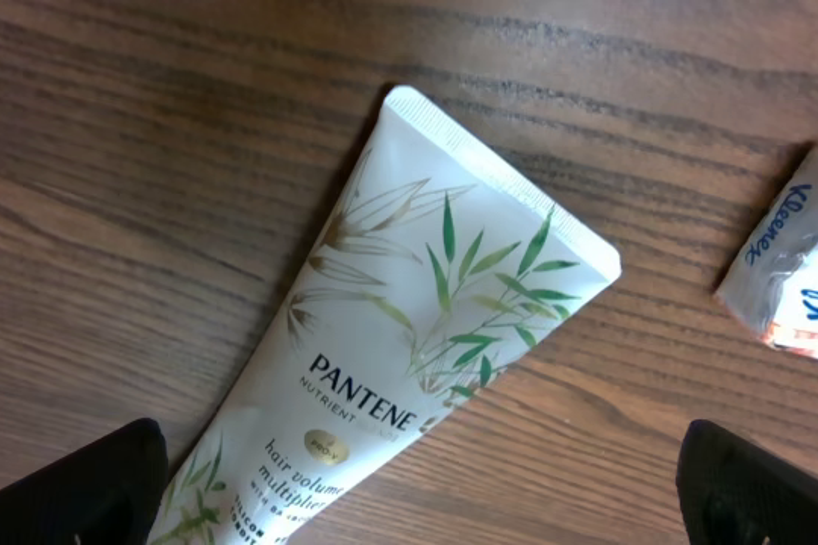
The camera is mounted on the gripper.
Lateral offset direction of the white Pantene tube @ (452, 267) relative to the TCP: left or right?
Right, that's it.
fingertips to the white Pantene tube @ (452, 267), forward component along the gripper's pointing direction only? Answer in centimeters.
Roughly 4.3 centimeters.
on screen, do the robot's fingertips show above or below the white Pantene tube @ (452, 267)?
In the image, the robot's fingertips are below the white Pantene tube @ (452, 267).
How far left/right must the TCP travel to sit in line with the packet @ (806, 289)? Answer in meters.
I'd say 0.105 meters to the right.
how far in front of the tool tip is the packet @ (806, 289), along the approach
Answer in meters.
0.043 meters ahead.
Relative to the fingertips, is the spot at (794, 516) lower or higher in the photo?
In the photo, the spot at (794, 516) appears lower than the fingertips.
